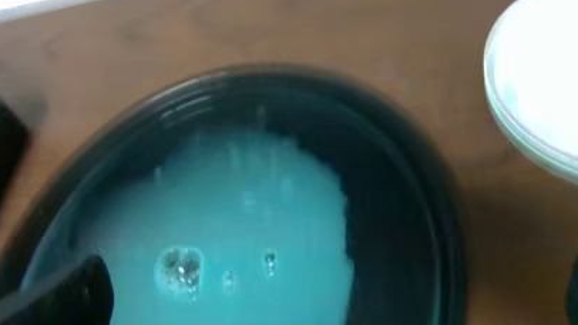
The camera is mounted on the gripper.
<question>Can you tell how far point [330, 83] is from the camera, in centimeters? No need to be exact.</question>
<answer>About 40 centimeters.</answer>
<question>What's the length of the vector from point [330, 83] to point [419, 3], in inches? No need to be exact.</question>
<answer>Around 5 inches.</answer>
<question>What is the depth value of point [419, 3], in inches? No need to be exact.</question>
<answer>17 inches or so.</answer>
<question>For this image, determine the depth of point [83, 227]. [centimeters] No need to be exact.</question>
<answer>About 41 centimeters from the camera.</answer>
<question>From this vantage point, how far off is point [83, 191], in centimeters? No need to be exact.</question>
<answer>43 centimeters.</answer>
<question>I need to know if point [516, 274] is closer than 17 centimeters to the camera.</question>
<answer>No.</answer>
